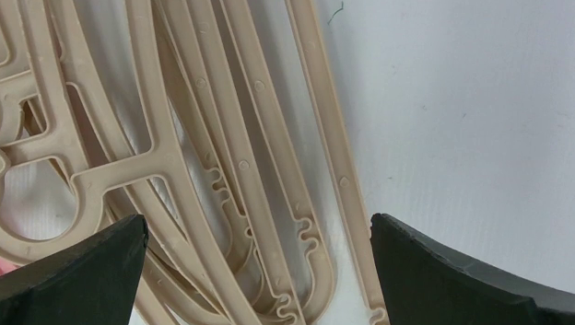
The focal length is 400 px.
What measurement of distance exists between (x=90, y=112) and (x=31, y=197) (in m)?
0.087

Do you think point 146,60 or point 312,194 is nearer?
point 146,60

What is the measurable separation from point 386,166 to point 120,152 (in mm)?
170

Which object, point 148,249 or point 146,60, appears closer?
point 146,60

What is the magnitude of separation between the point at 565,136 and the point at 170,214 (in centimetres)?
25.9

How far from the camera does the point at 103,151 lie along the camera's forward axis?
0.779 ft

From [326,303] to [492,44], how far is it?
0.656 ft

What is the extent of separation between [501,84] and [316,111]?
0.391 ft

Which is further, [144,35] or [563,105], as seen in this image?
[563,105]

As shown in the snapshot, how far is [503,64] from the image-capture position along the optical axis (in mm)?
264

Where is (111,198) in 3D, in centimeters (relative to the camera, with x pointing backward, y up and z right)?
(-24.1, -2.3, -11.0)

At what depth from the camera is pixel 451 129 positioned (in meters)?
0.266

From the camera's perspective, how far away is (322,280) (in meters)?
0.272

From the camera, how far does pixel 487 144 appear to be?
26.7cm

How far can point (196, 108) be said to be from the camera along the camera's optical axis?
0.242m

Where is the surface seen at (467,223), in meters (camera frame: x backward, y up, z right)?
(-0.271, -0.041, 0.119)

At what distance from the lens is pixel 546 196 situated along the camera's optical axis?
0.889 ft

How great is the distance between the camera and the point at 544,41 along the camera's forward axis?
26.3cm

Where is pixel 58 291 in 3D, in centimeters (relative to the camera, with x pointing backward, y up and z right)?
(-8.2, -2.8, -5.0)

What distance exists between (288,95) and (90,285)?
187mm

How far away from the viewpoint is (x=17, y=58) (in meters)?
0.236
